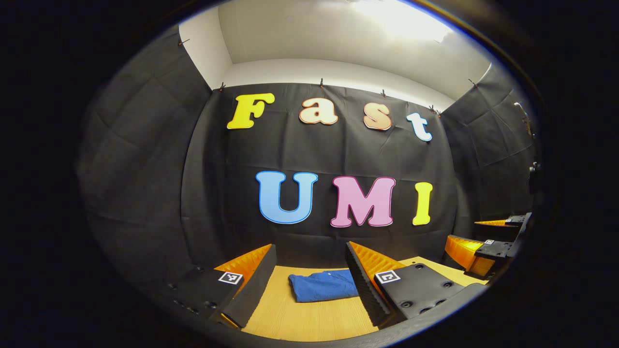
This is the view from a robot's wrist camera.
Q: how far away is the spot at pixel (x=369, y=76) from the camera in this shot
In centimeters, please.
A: 105.2 centimeters
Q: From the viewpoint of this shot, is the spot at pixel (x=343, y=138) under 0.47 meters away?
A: nope
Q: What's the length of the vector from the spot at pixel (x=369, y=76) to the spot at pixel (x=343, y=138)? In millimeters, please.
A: 877 millimeters
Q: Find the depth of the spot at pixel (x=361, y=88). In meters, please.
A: 1.016 meters
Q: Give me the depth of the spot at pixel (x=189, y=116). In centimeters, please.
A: 71.4 centimeters
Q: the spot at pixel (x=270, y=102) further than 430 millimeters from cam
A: yep
